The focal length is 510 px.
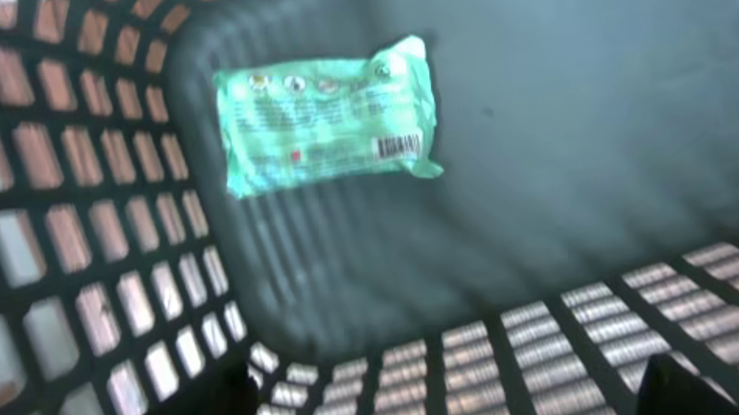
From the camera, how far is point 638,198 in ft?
0.964

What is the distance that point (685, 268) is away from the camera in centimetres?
26.4

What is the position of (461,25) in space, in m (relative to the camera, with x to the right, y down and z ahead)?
(0.056, -0.111, 0.303)

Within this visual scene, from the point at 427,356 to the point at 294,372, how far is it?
3.26 inches

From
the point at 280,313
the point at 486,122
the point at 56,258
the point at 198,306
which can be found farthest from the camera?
the point at 280,313

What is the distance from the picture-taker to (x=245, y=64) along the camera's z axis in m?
0.325

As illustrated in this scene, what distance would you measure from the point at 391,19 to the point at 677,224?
21.5 centimetres

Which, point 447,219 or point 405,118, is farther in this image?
point 447,219

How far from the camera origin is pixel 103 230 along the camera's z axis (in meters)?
0.239

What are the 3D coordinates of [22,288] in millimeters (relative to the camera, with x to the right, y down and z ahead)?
(-124, 29, 194)

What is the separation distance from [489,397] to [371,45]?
0.212 meters

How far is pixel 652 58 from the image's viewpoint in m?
0.288

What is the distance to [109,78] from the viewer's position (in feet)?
0.901

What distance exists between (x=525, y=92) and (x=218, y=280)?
8.49 inches

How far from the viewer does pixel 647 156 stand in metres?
0.292

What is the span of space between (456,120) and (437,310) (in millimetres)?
119

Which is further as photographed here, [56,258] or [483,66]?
[483,66]

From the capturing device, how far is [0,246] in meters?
0.192

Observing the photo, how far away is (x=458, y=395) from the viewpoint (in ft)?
0.754

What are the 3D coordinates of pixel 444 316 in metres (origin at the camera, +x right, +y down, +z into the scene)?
(0.048, 0.069, 0.315)

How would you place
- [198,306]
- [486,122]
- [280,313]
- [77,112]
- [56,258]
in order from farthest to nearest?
[280,313] → [486,122] → [198,306] → [77,112] → [56,258]

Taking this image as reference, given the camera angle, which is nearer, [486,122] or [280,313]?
[486,122]

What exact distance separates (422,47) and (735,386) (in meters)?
0.232
